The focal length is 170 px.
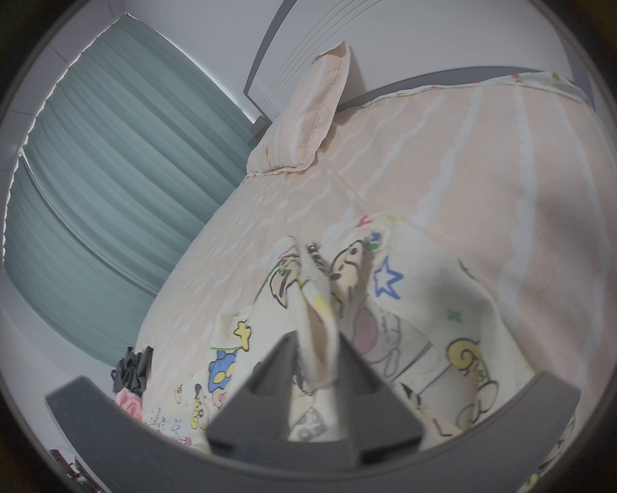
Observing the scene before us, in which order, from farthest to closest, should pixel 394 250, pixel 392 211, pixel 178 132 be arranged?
pixel 178 132 → pixel 392 211 → pixel 394 250

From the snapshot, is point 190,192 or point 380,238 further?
point 190,192

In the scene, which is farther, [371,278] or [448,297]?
[371,278]

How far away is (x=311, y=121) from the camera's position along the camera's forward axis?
0.353 meters

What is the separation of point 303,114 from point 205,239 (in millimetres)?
631

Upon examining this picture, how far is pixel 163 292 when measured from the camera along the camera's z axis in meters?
0.828

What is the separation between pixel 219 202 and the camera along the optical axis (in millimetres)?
1300

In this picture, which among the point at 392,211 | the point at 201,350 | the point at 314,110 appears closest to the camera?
the point at 392,211

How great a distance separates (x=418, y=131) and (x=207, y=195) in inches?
58.15

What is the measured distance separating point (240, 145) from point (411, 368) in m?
1.660

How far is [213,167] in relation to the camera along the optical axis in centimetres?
119.0

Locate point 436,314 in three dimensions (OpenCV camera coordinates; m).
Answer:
(0.062, 0.033, 0.065)

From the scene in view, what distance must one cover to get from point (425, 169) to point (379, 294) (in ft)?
0.461

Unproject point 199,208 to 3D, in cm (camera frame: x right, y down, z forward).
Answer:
(-91.5, -31.9, 122.3)

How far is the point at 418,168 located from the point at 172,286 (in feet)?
3.206

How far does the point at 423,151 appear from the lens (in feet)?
0.501

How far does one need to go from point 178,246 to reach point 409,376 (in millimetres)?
1638

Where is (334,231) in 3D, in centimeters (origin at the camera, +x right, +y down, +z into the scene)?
(2.6, -1.5, 16.8)

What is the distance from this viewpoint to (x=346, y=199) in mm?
186

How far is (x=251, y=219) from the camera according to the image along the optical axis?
36.0 cm

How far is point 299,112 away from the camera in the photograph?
1.148 ft

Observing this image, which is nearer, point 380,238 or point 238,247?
point 380,238

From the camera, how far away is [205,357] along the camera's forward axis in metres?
0.173
